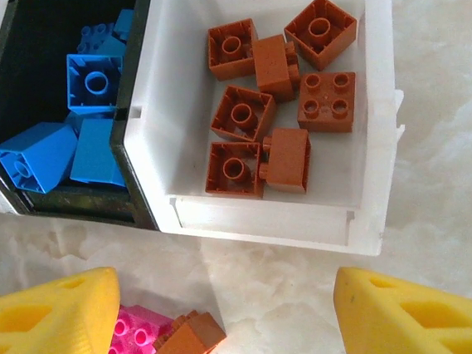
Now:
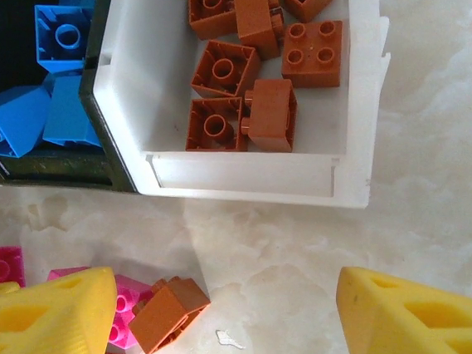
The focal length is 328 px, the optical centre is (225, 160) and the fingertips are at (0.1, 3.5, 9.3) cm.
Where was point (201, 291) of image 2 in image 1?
[217, 325]
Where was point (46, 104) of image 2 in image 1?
[72, 143]
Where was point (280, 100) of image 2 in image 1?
[297, 149]
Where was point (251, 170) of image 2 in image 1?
[269, 217]
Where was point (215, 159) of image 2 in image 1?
[234, 204]
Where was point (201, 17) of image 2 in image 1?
[221, 62]
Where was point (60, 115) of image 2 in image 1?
[88, 157]
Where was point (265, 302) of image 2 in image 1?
[280, 338]
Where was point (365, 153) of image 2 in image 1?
[379, 210]
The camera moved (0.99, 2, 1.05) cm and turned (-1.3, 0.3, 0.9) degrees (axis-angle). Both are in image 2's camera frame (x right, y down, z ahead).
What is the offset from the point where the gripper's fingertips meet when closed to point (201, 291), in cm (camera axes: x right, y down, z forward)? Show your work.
Same point in image 1: (217, 325)
Lens distortion: small
Without the rotation = (217, 325) rotated by (1.3, -0.3, -0.9) degrees = (218, 316)
Parallax in y = 316 − 291 = 25 px
Pixels from centre = 316 − 160 = 156 px
Depth = (focal length × move down − pixels from centre × move ahead) ÷ parallax = (328 × 2 − 156 × 1.05) ÷ 25 = (656 − 163.8) ÷ 25 = 492.2 ÷ 25 = 19.7 cm
Right of the camera = (x − centre x) × depth ÷ focal length = (201 − 225) × 19.7 ÷ 328 = -1.4 cm
Down from the camera = (y − centre y) × depth ÷ focal length = (291 − 160) × 19.7 ÷ 328 = 7.9 cm
From the fingertips = (right, down, depth) − fingertips = (-1.4, 7.9, 19.7) − (0.1, 3.5, 9.3) = (-1.5, 4.4, 10.4) cm
Would the fingertips close on that exact spot? no
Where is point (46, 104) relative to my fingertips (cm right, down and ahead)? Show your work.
Same point in image 1: (72, 143)
Lens distortion: small
Without the rotation = (72, 143) rotated by (1.3, -0.3, -0.9) degrees = (69, 138)
Parallax in y = 138 − 104 = 34 px
Pixels from centre = 138 − 160 = -22 px
Depth = (focal length × move down − pixels from centre × move ahead) ÷ parallax = (328 × 2 − (-22) × 1.05) ÷ 34 = (656 − (-23.1)) ÷ 34 = 679.1 ÷ 34 = 20.0 cm
Right of the camera = (x − centre x) × depth ÷ focal length = (46 − 225) × 20.0 ÷ 328 = -10.9 cm
Down from the camera = (y − centre y) × depth ÷ focal length = (104 − 160) × 20.0 ÷ 328 = -3.4 cm
From the fingertips = (right, down, depth) − fingertips = (-10.9, -3.4, 20.0) − (0.1, 3.5, 9.3) = (-11.0, -6.9, 10.7) cm
Would the fingertips close on that exact spot? no
